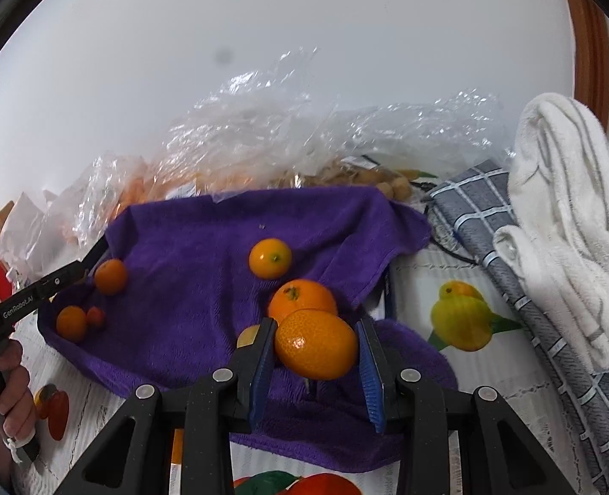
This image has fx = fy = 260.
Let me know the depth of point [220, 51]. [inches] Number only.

10.5

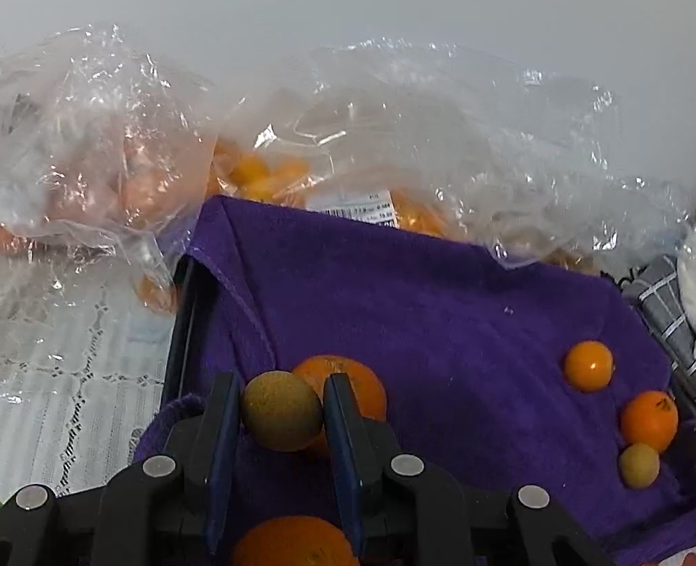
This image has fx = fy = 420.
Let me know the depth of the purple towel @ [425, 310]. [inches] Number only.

9.9

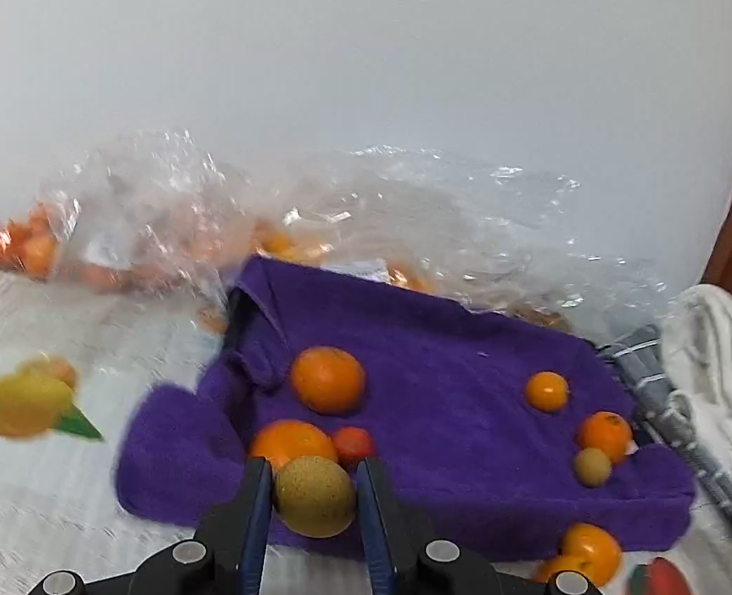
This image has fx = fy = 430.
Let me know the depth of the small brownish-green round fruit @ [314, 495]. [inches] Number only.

4.1

